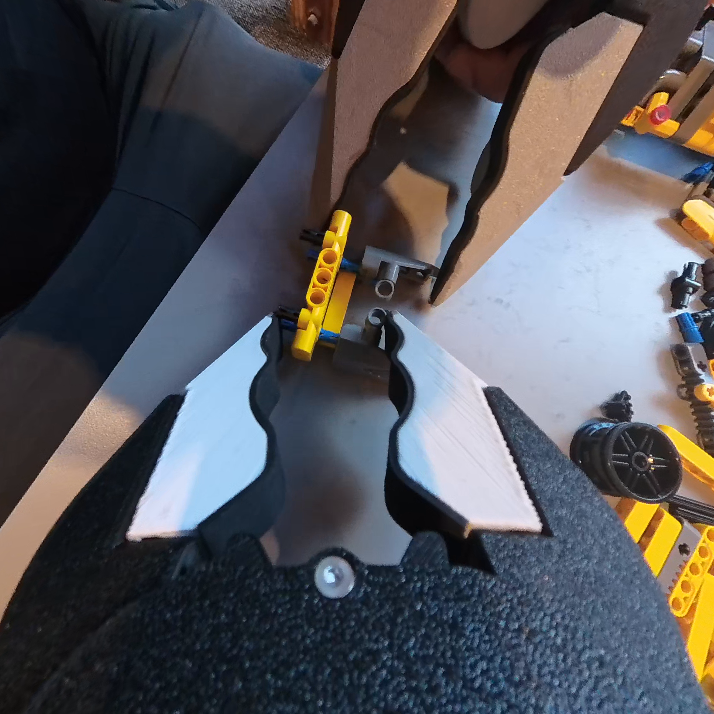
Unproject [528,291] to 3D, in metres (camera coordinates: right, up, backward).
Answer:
(0.082, 0.032, -0.174)

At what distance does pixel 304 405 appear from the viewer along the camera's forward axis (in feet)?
0.48

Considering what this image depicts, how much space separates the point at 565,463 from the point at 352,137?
12.0 cm

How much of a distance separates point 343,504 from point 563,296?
0.467 ft

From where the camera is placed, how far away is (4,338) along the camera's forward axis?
0.22 m

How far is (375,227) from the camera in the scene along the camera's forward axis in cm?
17.0

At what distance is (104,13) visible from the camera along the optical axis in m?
0.28

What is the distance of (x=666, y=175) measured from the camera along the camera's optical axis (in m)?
0.20

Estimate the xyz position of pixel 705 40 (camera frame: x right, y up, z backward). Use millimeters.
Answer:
(158, 144, -168)

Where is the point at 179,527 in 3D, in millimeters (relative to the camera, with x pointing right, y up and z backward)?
(-31, -30, -61)

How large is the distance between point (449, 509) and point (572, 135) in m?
0.13

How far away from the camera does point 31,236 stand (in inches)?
8.39

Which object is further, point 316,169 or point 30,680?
point 316,169

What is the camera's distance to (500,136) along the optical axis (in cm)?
12.3

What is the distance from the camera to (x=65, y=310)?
0.23 meters

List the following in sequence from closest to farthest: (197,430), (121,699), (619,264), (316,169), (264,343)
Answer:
(121,699) → (197,430) → (264,343) → (316,169) → (619,264)

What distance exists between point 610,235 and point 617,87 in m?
0.09

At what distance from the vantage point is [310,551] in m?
0.14

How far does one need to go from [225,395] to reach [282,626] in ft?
0.18

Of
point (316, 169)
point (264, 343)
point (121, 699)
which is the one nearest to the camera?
point (121, 699)

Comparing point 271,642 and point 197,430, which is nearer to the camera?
point 271,642

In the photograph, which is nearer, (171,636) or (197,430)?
(171,636)

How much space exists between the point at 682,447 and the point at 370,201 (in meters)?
0.17
